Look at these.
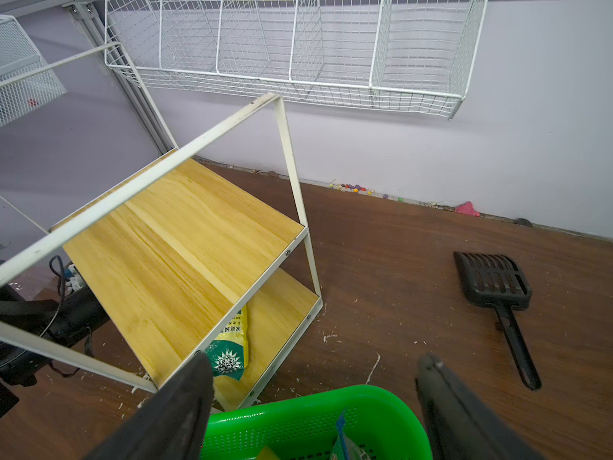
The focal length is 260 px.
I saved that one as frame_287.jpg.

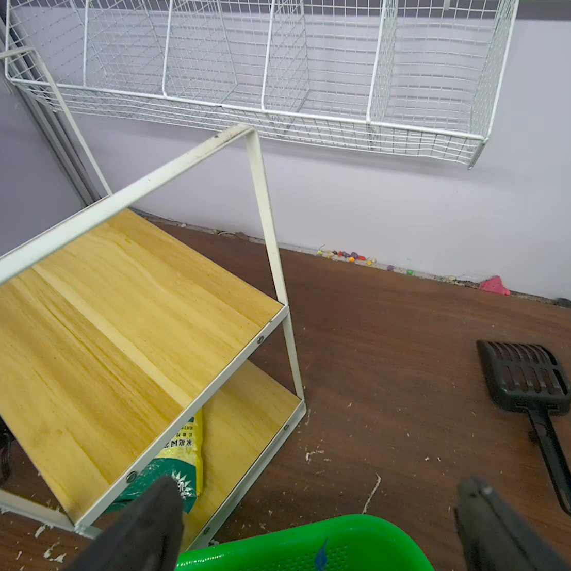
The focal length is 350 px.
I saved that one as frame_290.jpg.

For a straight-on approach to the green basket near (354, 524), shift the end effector 1 in right and 8 in down.
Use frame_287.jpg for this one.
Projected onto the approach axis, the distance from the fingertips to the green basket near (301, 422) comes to 5 in.
